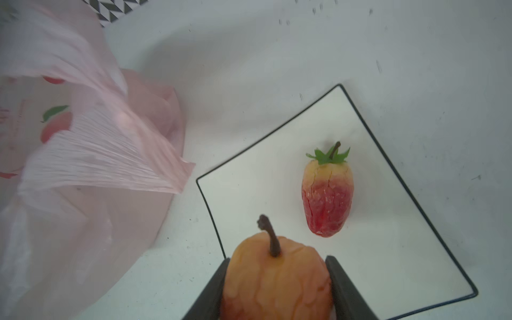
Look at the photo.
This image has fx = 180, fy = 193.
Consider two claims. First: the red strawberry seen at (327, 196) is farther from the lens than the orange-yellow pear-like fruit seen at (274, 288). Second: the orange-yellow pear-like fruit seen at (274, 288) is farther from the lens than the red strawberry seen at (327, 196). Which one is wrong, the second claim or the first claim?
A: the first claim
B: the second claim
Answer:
B
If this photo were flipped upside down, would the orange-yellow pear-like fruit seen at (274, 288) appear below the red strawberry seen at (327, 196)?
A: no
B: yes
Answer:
A
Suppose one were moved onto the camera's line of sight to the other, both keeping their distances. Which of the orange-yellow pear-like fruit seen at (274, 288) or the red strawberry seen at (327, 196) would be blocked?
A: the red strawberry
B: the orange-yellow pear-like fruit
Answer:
A
